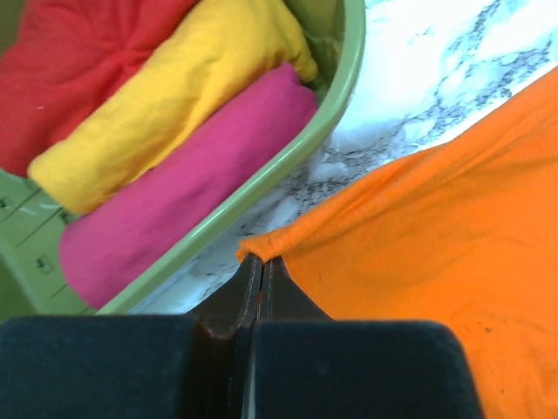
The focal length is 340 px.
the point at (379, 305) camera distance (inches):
8.8
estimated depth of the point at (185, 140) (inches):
10.1
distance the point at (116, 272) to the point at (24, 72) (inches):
6.8
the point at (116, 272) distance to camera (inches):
10.5
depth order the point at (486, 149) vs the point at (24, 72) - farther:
point at (24, 72)
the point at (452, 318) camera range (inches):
8.6
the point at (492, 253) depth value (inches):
8.3
